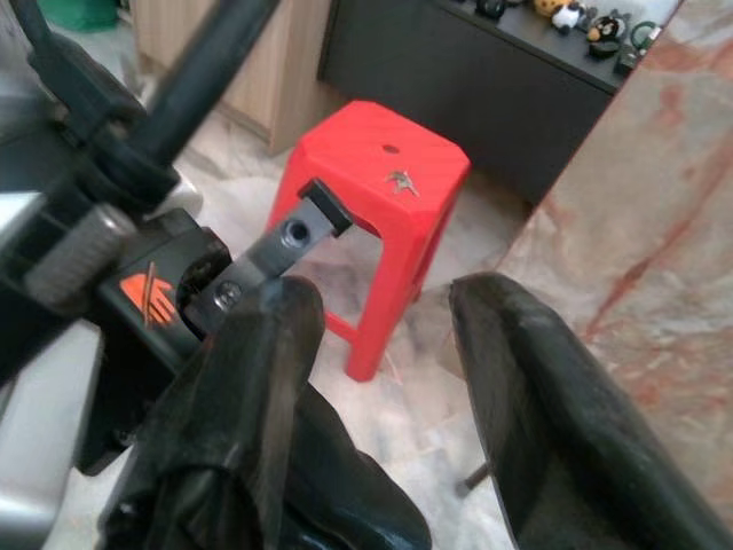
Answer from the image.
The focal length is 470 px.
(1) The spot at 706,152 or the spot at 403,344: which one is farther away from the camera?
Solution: the spot at 403,344
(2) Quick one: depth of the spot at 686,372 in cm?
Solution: 59.8 centimeters
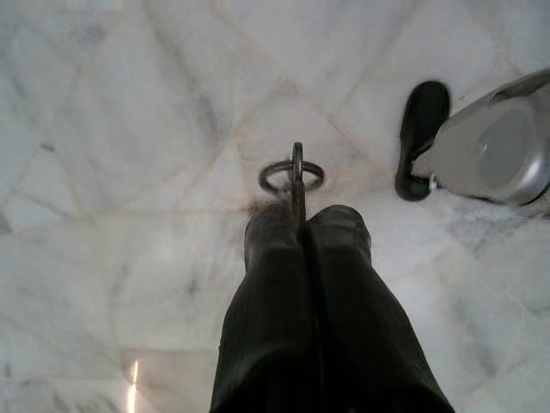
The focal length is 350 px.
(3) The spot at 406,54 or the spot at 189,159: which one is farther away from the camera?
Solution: the spot at 189,159
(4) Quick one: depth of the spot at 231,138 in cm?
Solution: 65.4 centimeters
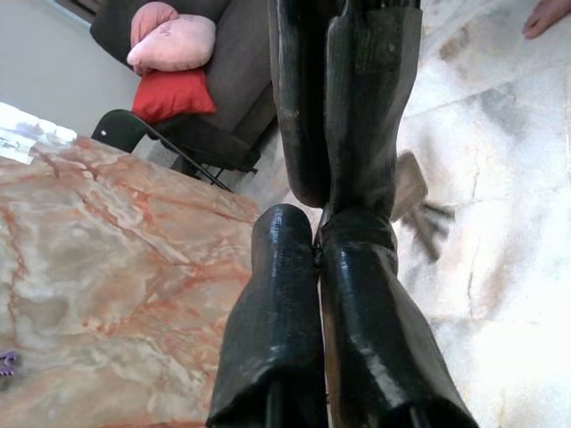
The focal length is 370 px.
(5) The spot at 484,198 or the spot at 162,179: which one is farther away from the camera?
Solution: the spot at 162,179
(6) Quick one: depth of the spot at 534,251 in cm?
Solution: 74.1 centimeters
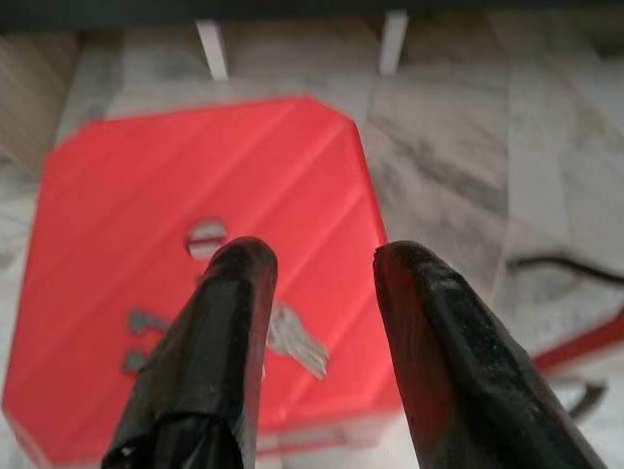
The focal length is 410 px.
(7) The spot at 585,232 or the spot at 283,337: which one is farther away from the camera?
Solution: the spot at 585,232
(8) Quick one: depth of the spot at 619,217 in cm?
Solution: 81.9 centimeters
